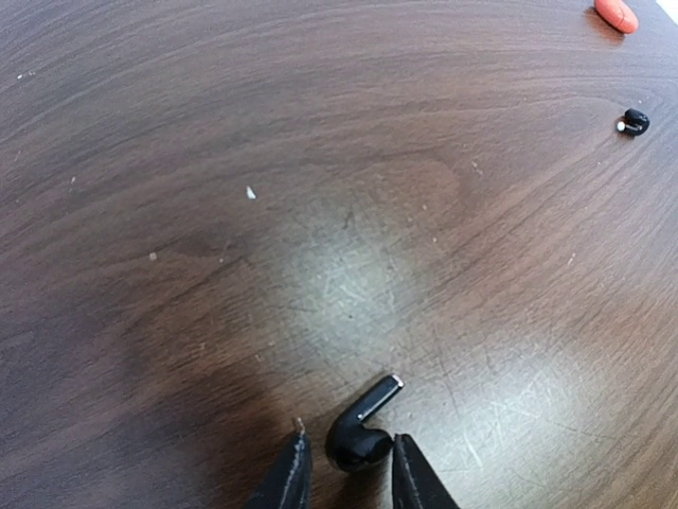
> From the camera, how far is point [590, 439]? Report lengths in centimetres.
Along the camera's viewing axis, point [590, 439] is 11.1 centimeters out.
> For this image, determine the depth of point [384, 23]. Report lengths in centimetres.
Along the camera's viewing axis, point [384, 23] is 15.1 centimeters out.
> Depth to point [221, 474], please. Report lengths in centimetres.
Point [221, 474] appears at a camera distance of 9.0 centimeters.
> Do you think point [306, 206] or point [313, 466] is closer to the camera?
Looking at point [306, 206] and point [313, 466], what sits nearer the lens is point [313, 466].
